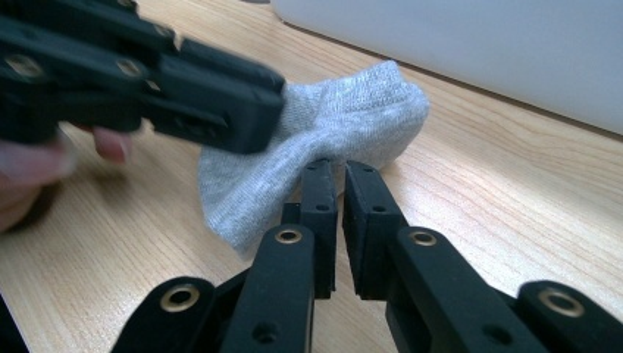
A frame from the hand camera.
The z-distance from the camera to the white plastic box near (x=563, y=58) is 5 inches.
